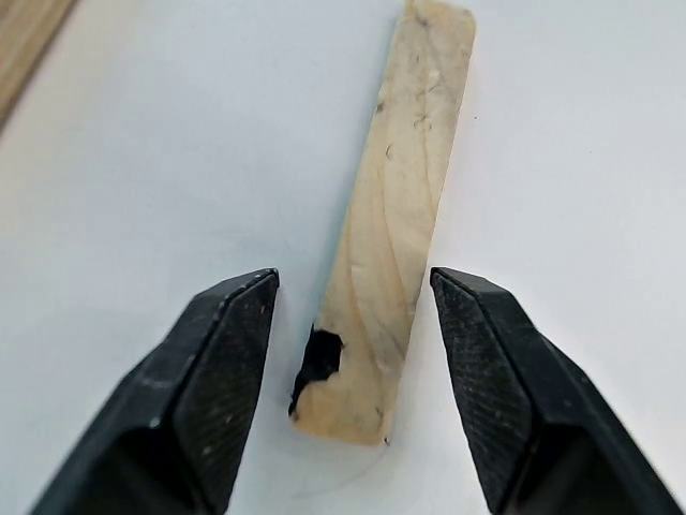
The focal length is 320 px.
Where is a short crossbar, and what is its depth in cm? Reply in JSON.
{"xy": [402, 182], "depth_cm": 10.3}
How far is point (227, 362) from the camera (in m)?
0.066
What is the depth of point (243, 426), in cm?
7.3
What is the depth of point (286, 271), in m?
0.103
